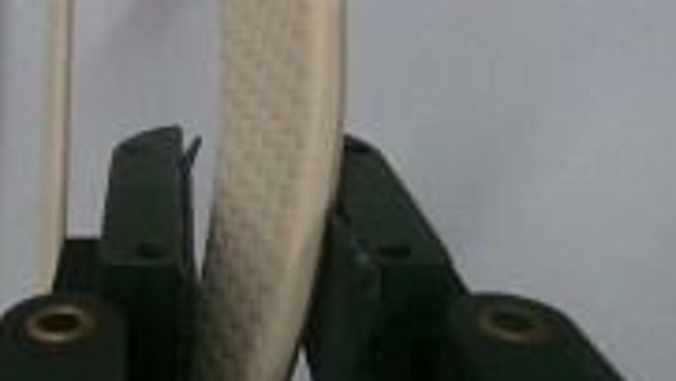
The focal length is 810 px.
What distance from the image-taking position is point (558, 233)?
17.2 cm

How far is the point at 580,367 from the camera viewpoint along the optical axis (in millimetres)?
70

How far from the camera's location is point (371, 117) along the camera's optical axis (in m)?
0.18

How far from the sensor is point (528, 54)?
188 millimetres

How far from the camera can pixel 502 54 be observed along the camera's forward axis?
18.8cm

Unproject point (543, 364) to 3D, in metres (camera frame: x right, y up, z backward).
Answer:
(0.015, -0.014, -0.069)

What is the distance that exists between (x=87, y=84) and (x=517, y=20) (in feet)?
0.33

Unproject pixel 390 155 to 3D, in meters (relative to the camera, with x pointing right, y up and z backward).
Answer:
(0.010, 0.008, -0.179)

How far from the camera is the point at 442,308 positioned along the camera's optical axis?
0.08m

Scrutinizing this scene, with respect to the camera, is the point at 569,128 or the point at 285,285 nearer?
the point at 285,285

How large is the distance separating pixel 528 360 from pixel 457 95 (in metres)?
0.12

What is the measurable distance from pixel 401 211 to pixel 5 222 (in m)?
0.12

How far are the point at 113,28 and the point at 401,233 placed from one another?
136mm

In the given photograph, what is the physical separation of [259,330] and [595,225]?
0.11 metres

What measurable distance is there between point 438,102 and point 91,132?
79 mm

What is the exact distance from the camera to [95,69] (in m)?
0.19

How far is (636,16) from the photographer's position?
0.19 metres

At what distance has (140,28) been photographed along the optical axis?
0.20m

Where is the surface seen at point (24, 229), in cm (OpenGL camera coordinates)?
(-7.1, -0.9, -17.5)
